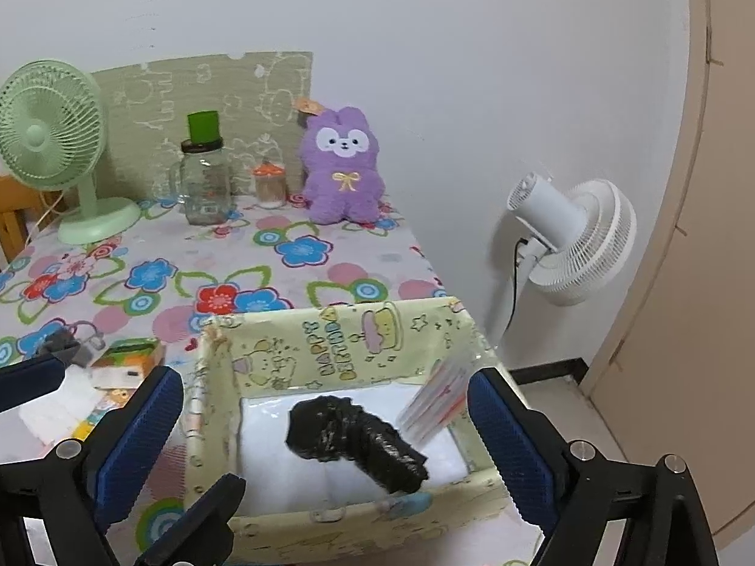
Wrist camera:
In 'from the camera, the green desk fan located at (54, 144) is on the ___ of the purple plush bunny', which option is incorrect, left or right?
right
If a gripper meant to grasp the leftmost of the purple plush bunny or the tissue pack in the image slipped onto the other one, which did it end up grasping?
the purple plush bunny
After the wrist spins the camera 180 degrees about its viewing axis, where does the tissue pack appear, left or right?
right
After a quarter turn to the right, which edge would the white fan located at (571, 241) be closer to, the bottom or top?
bottom
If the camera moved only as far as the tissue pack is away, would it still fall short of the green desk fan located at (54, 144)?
yes
